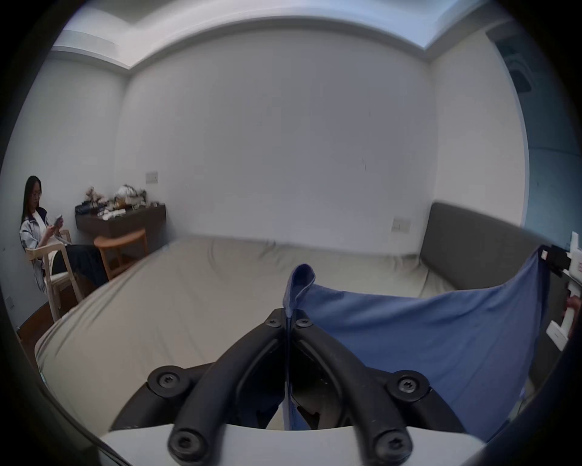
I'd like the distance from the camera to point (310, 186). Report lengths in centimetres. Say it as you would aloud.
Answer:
One hundred sixteen centimetres
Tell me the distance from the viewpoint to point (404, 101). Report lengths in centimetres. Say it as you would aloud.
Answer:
Eighty-nine centimetres
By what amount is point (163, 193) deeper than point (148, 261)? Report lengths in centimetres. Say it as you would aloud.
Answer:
Forty-four centimetres
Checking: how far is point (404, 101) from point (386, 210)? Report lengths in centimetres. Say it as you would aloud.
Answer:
Ninety-two centimetres
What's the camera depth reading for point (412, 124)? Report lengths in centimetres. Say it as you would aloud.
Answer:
Ninety-five centimetres
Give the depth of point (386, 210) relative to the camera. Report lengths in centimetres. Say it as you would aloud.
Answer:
One hundred sixteen centimetres
